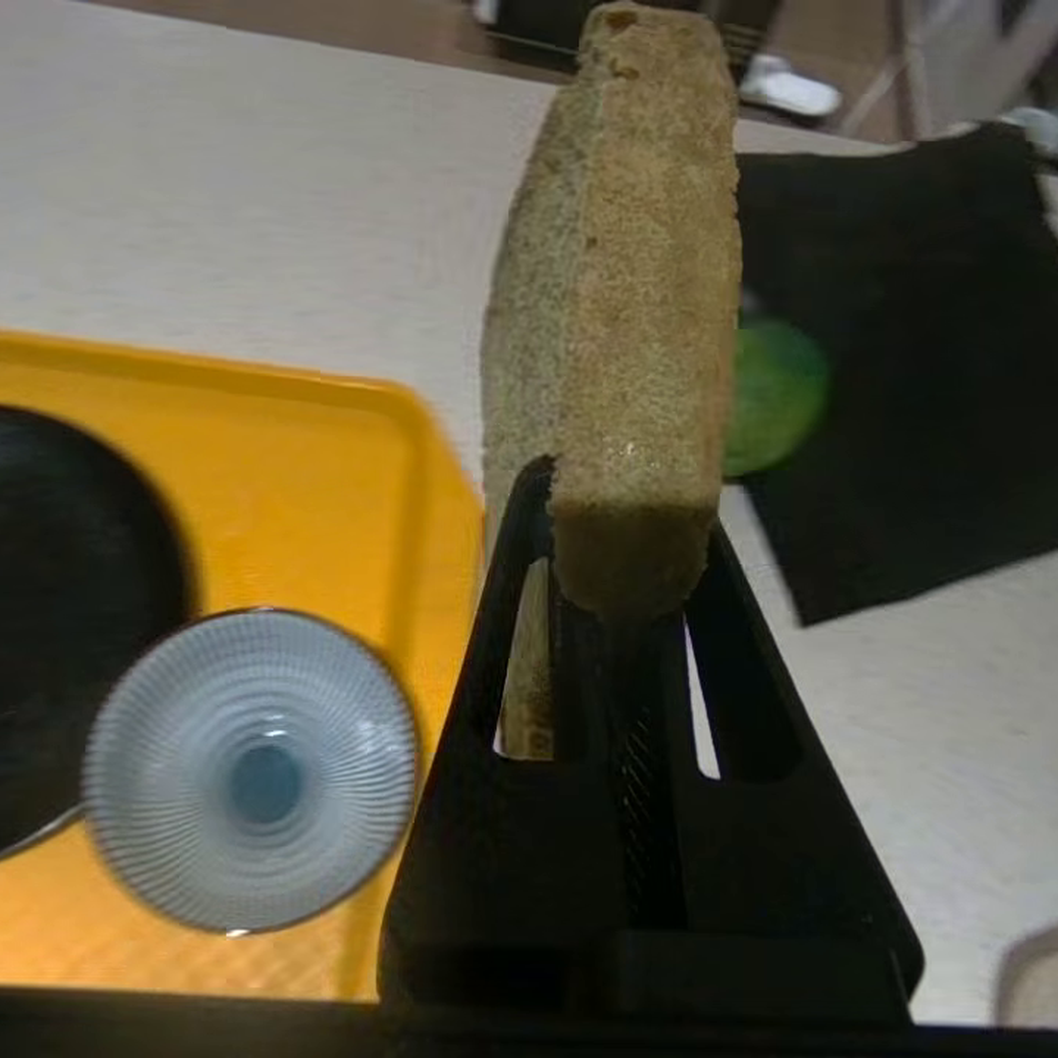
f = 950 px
Should the small striped bowl at pixel (250, 758) be moved right or left so that it lands in the horizontal middle of the photo?
right

As seen in the frame, should the small striped bowl at pixel (250, 758) be carried up or down to reach the yellow plastic tray at pixel (303, 468)?
up

Is the small striped bowl at pixel (250, 758) too wide for a parallel gripper with a 3.1 inches stroke?
yes

